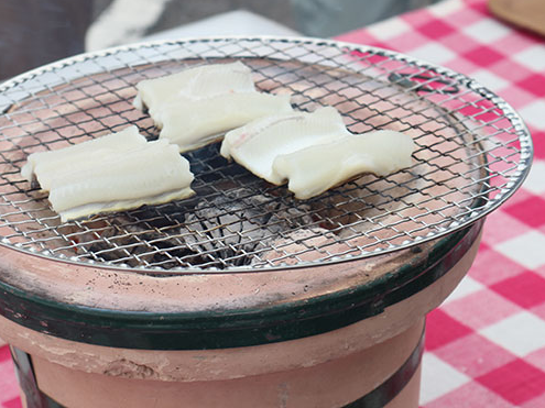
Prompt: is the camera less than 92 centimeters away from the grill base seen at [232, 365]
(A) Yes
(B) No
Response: A

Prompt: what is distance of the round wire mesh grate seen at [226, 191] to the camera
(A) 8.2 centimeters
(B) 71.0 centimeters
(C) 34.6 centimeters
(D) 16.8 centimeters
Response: B

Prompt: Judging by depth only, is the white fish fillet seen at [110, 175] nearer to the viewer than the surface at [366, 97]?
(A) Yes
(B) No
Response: A

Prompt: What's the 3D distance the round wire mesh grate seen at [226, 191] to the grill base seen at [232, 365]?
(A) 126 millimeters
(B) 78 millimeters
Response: A

